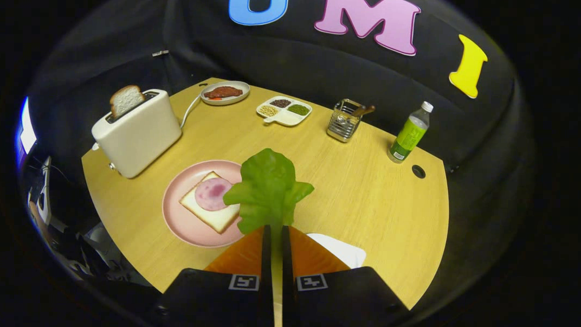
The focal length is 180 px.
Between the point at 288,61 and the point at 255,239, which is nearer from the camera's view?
the point at 255,239

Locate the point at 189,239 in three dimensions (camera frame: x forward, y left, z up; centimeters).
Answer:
(24.2, 17.0, -15.3)

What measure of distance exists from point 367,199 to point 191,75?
115.9 centimetres

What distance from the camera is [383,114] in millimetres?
584

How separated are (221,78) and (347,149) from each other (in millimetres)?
759

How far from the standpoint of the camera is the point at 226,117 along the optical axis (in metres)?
0.532

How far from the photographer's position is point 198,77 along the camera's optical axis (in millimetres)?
840

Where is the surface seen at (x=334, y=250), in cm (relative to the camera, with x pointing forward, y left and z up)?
(27.5, -8.1, -17.8)

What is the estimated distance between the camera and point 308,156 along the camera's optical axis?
1.437ft

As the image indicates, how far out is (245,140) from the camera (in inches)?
18.04

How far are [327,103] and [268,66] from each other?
0.308m

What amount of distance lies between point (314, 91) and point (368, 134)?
29.1 cm

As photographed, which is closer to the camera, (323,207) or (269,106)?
(323,207)

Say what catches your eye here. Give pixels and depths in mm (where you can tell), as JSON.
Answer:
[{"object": "white tray", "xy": [343, 249], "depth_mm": 279}, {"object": "metal wire holder", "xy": [345, 120]}, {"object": "green lettuce leaf", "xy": [269, 188]}, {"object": "pink plate", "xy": [178, 222], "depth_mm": 266}, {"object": "wooden table", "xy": [361, 195], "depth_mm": 373}, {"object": "green-labelled bottle", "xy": [408, 134], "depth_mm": 389}]

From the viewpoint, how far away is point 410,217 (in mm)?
336

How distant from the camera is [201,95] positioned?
0.597m

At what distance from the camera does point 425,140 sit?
557 mm
